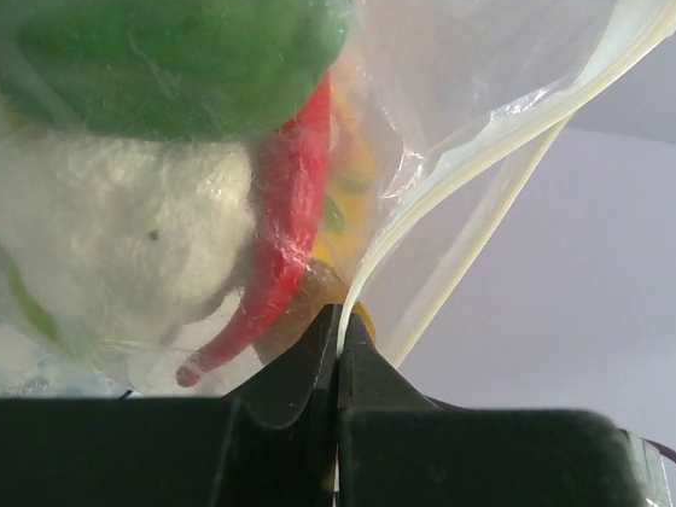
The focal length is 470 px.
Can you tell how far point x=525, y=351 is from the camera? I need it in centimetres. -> 84.3 cm.
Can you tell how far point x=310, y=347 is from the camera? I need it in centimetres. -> 10.7 cm.
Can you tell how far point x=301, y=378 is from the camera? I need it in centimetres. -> 8.8 cm.
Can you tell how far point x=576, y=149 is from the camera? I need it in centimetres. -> 88.5 cm.
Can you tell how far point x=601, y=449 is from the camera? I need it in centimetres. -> 3.2 cm.
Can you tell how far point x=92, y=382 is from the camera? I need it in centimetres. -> 33.3 cm.
